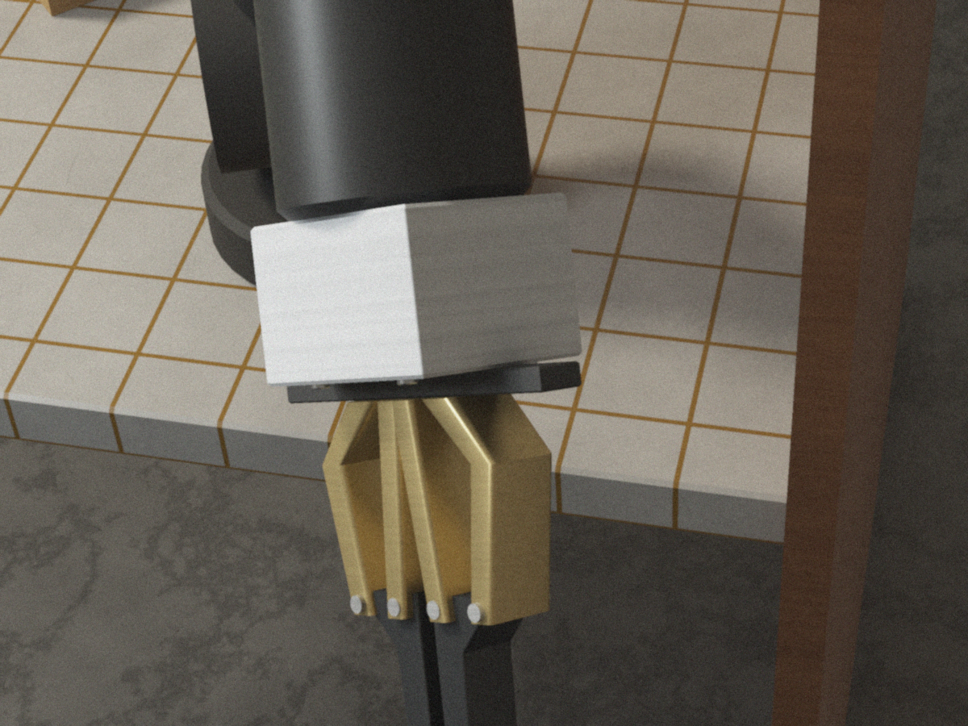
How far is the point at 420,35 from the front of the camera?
490 millimetres

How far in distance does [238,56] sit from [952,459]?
4.318 feet

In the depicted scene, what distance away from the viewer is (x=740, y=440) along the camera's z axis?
86.9 cm

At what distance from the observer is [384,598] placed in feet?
1.75

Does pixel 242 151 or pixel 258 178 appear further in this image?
pixel 258 178

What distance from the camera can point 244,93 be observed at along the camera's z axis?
87.0 cm

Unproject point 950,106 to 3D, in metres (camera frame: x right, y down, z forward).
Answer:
(0.531, -0.291, 2.419)

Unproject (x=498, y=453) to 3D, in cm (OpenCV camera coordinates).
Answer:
(0.3, 2.1, 49.6)

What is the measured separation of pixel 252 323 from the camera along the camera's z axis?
93.4 cm

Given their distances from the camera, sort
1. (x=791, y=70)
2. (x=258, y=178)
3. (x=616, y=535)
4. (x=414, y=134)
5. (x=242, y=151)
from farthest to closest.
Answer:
1. (x=616, y=535)
2. (x=791, y=70)
3. (x=258, y=178)
4. (x=242, y=151)
5. (x=414, y=134)

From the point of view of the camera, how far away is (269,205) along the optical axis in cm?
93.6

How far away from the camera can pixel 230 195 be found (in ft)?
3.09

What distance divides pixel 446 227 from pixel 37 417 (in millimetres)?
468

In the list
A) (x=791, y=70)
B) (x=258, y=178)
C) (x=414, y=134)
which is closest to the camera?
(x=414, y=134)

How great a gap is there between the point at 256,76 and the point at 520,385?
1.347 feet

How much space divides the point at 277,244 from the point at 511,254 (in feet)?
0.20

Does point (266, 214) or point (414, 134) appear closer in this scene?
point (414, 134)

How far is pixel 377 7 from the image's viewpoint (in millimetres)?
489

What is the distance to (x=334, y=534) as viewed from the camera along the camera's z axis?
6.621 feet

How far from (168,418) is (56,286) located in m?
0.10

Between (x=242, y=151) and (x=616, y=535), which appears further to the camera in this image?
(x=616, y=535)

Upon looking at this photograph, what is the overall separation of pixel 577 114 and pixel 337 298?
0.54 m

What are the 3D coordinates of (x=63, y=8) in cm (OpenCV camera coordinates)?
(-21.9, -18.5, 110.7)
